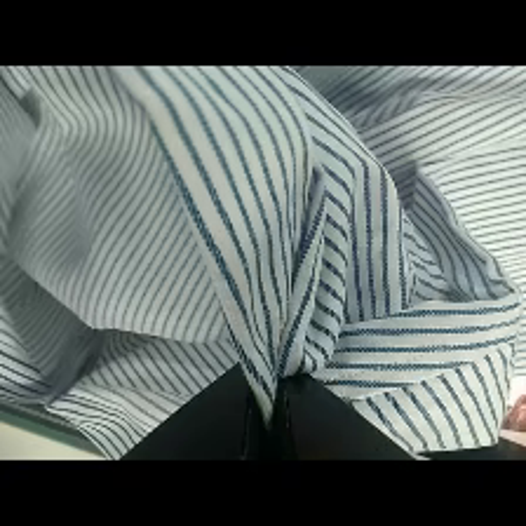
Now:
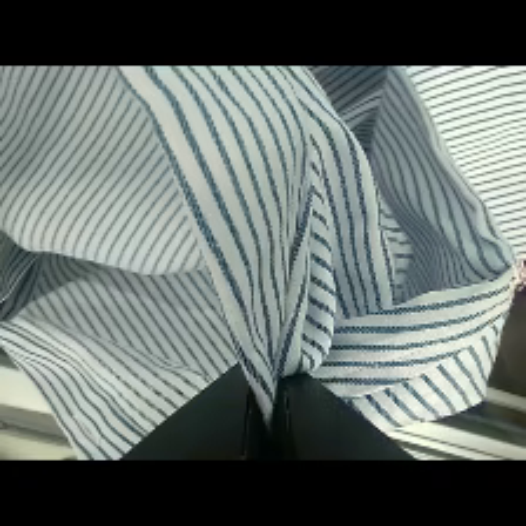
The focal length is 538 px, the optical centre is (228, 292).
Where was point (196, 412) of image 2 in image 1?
on the gripper
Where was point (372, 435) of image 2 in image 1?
on the gripper
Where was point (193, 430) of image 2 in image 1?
on the gripper
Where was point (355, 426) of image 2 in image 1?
on the gripper
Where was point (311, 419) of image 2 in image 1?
on the gripper
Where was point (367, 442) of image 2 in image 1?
on the gripper
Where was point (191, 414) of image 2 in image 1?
on the gripper
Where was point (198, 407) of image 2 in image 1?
on the gripper
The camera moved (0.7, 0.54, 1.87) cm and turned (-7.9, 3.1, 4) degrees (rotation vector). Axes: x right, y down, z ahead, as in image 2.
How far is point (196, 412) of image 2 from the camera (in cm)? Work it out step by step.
Match in image 1: it moves with the camera, so can't triangulate
Depth ~ 12.2 cm
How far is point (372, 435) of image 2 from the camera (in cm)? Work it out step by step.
Match in image 1: it moves with the camera, so can't triangulate
Depth ~ 11.1 cm
